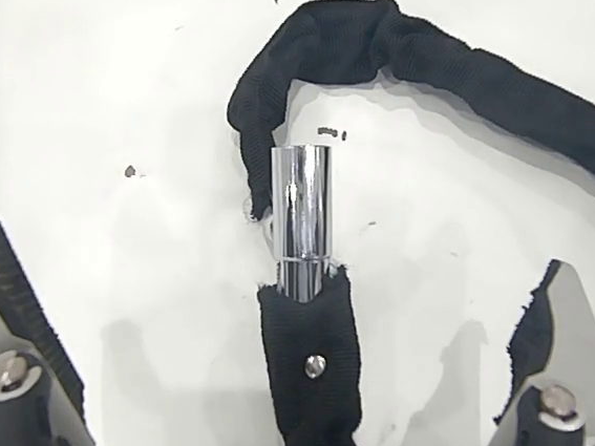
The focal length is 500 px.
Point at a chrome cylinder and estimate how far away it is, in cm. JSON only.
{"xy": [299, 170], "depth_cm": 15.1}
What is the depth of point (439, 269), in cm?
17.7
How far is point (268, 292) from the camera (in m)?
0.16
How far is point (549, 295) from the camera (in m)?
0.10
